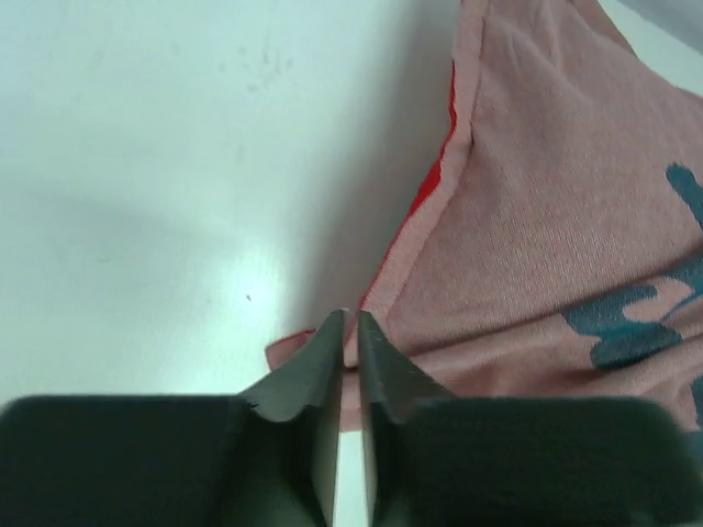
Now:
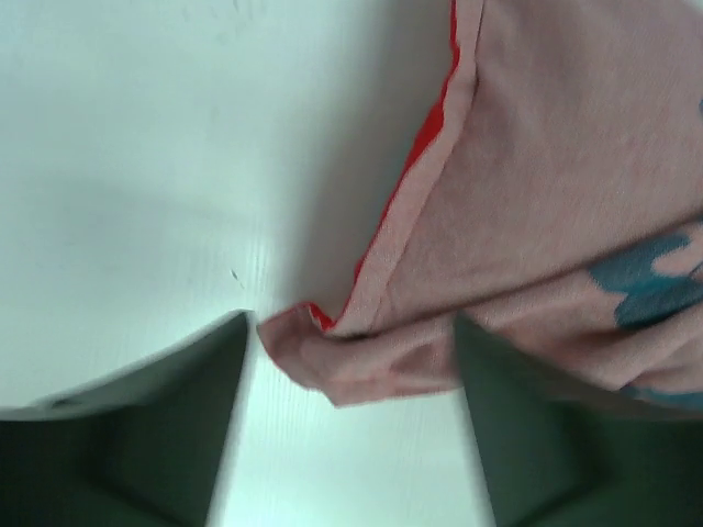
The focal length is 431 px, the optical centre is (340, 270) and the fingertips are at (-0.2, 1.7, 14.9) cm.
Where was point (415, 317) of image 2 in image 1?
[411, 351]
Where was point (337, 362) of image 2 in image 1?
[344, 391]
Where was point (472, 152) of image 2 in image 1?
[465, 204]
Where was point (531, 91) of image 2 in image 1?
[516, 153]
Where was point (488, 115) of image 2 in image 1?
[480, 173]
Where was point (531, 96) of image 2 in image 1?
[516, 157]
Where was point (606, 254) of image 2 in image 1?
[582, 299]
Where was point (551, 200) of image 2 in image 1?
[532, 249]
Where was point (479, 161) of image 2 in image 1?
[471, 213]
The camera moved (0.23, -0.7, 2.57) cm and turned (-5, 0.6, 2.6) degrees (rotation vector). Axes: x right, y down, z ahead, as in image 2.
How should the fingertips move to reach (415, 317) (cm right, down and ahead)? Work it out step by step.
Match in image 1: (411, 351)
Lens distortion: small
With the camera's turn undone = (411, 351) rotated by (5, -0.6, -2.6) degrees = (408, 309)
Shift in y = 309 - 317 = -8 px, too small to triangulate
Depth by eye: about 34.1 cm
Right of the camera = (x - centre x) * depth / focal length = (415 - 340) * 34.1 / 431 = 5.9 cm
Down from the camera = (y - centre y) * depth / focal length = (317 - 270) * 34.1 / 431 = 3.7 cm
Offset = (right, down, depth) - fingertips = (5.9, 3.7, 34.1) - (-0.2, 1.7, 14.9) = (6.1, 2.0, 19.2) cm
Would the fingertips close on that exact spot? no
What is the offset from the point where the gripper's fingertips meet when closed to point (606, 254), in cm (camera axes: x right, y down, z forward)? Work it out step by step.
Match in image 1: (582, 299)
Lens distortion: too large to triangulate
Depth by eye: about 31.3 cm
Right of the camera: about 20.0 cm
Down from the camera: about -1.2 cm
Offset = (right, down, depth) - fingertips = (20.0, -1.2, 31.3) - (-0.2, 1.7, 14.9) = (20.2, -2.9, 16.4) cm
Would the fingertips close on that exact spot? no
